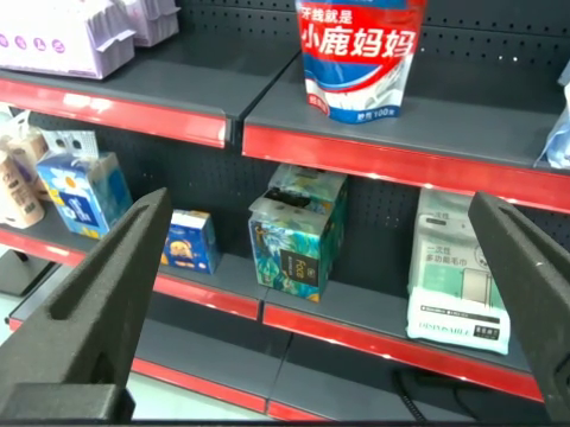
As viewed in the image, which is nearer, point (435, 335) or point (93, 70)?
point (93, 70)

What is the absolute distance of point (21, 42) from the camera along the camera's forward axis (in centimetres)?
54.7

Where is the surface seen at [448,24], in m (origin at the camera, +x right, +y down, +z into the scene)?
(0.256, -0.296, 0.605)

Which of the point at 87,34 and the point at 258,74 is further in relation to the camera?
the point at 258,74

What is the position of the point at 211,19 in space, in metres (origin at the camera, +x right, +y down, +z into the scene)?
(-0.131, -0.349, 0.707)

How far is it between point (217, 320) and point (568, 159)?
0.897m

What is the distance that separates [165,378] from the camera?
37.88 inches

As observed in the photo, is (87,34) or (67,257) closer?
(87,34)

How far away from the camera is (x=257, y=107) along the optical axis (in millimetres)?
518

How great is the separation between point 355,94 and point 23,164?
2.431 ft

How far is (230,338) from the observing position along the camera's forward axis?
1.032 meters

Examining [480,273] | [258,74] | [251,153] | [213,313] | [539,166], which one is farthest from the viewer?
[213,313]

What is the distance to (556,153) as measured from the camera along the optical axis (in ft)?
1.329

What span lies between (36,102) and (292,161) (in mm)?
391

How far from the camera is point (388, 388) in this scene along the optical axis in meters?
0.957

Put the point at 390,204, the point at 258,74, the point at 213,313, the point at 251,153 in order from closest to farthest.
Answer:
the point at 251,153 < the point at 258,74 < the point at 390,204 < the point at 213,313

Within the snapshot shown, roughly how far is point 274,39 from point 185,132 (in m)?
0.293

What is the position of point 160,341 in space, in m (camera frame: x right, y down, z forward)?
(-0.323, 0.334, 1.019)

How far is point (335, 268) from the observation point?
79.9cm

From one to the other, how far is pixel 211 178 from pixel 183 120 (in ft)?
1.267

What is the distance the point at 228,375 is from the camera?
0.962m

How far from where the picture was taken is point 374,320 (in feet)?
2.334

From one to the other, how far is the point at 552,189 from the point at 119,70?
1.961 ft
